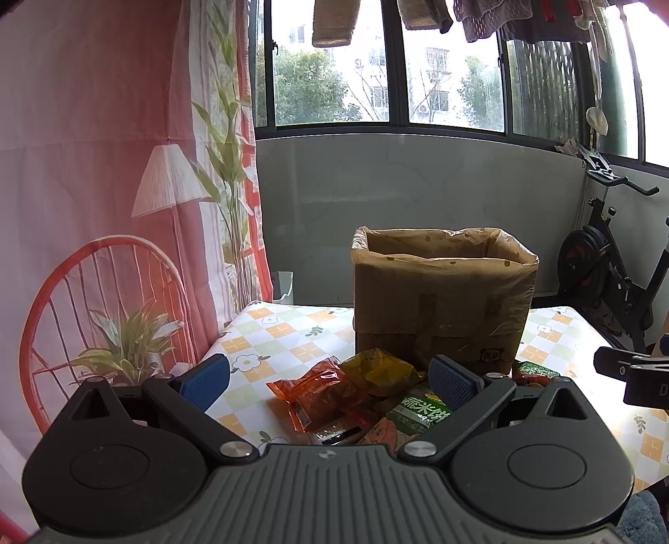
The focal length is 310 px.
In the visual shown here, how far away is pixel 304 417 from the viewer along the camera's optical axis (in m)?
0.41

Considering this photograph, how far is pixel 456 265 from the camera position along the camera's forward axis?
1.382ft

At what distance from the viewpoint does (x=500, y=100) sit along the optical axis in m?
1.50

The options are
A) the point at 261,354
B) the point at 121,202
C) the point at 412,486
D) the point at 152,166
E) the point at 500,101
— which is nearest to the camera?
the point at 412,486

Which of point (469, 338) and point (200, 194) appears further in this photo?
point (200, 194)

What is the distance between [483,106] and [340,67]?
0.91 m

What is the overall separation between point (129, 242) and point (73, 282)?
12.9 centimetres

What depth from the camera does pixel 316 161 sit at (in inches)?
61.83

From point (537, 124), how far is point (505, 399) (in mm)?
2300

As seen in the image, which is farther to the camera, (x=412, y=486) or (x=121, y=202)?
(x=121, y=202)

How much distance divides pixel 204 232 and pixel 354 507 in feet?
2.25

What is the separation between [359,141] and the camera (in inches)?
60.00

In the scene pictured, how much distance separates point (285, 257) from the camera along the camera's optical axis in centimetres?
177.7

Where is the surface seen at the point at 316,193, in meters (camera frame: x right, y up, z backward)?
(-0.059, 0.489, -1.634)

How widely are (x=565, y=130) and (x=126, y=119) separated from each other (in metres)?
2.48

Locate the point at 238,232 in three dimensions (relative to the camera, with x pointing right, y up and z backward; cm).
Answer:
(-24.8, 14.1, -83.2)

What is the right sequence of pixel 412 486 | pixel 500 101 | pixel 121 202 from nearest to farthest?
pixel 412 486, pixel 121 202, pixel 500 101

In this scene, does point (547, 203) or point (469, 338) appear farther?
point (547, 203)

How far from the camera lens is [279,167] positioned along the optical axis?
1582mm

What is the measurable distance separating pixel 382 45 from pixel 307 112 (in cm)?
62.5

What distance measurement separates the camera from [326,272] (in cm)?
181.6

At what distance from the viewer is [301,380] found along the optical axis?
461 millimetres

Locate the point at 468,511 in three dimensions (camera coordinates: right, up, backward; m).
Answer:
(0.025, -0.041, -0.040)
